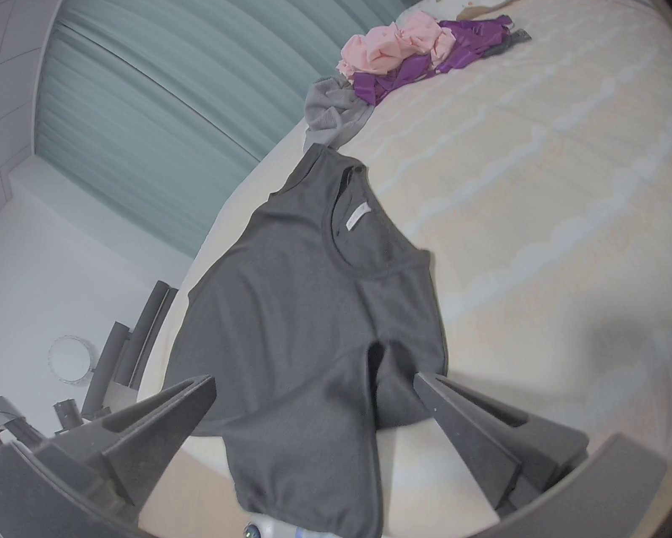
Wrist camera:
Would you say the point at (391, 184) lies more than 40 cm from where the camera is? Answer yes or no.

no

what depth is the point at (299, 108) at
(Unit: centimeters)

Maybe 128.0 cm.

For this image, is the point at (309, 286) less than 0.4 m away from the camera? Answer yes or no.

yes

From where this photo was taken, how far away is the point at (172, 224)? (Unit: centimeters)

197.0 cm or so.

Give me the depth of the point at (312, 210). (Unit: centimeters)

I'd estimate 29.6 cm.

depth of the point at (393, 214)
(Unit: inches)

I'd estimate 7.5 in.

